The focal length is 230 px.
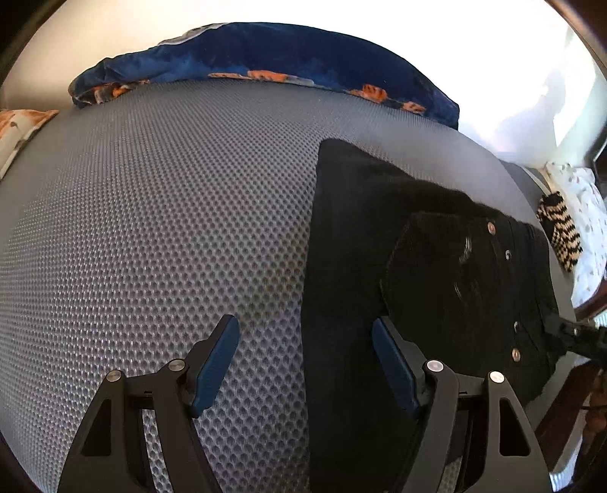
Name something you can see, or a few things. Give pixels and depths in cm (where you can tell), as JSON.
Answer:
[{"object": "floral pillow", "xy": [19, 129]}, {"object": "striped cloth", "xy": [562, 231]}, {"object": "black pants", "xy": [425, 273], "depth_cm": 12.4}, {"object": "grey mesh bed cover", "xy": [171, 228]}]

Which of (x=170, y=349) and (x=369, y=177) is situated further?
(x=369, y=177)

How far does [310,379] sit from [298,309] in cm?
4.3

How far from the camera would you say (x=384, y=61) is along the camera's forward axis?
29.0 cm

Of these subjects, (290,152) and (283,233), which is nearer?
(283,233)

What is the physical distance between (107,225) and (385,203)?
0.202m

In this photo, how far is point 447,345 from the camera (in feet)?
0.356

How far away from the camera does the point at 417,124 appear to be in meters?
0.350

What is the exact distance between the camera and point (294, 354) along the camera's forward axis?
0.119m

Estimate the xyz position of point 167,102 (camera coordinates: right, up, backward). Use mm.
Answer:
(-195, 219, -240)

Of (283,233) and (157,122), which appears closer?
(283,233)

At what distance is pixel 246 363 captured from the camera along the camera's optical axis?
11.1 cm

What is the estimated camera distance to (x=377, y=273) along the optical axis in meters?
0.122

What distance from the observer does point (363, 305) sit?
115 millimetres

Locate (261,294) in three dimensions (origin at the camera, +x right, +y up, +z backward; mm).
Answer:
(-24, -24, -133)

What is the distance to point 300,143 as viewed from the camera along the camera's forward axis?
22.4 centimetres

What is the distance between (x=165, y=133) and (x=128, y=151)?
0.047 m
